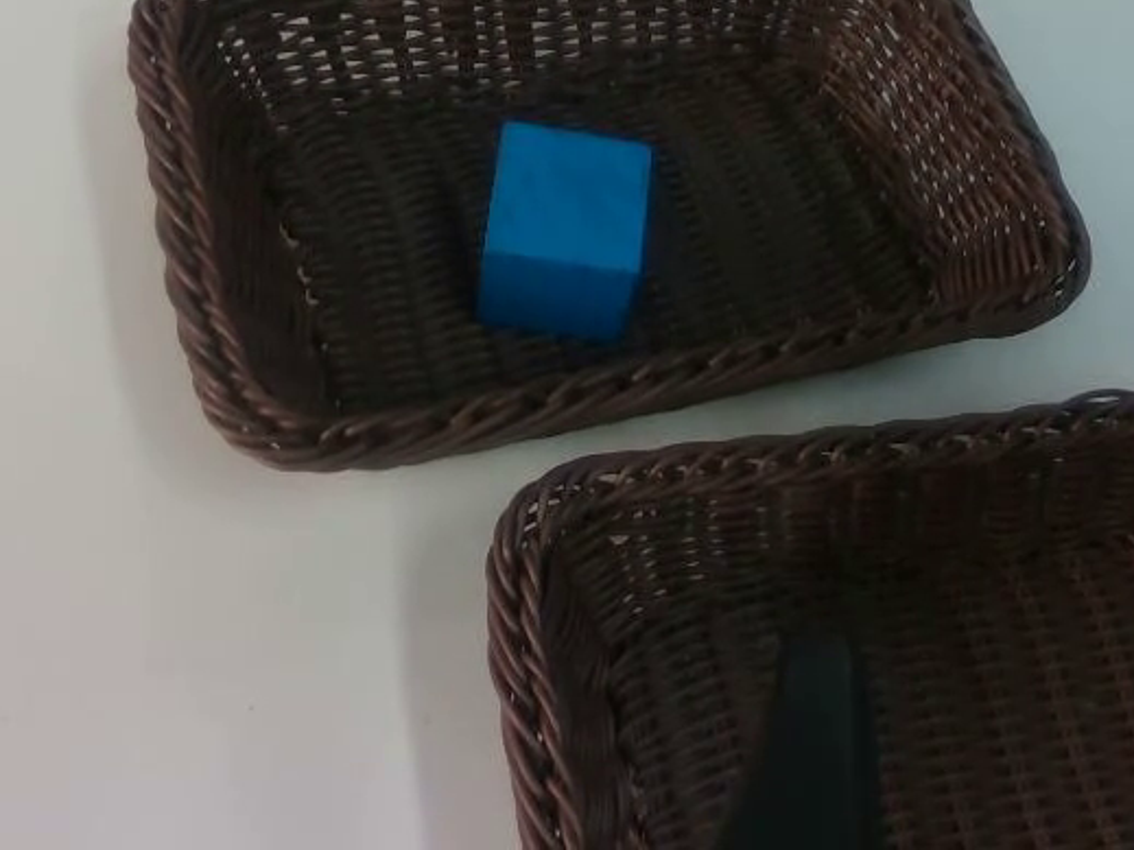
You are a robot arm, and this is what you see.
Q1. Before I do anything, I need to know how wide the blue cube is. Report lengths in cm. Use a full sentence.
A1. The blue cube measures 4.9 cm across.

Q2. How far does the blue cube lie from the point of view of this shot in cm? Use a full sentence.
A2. From the viewpoint of this photo, the blue cube is 41.9 cm away.

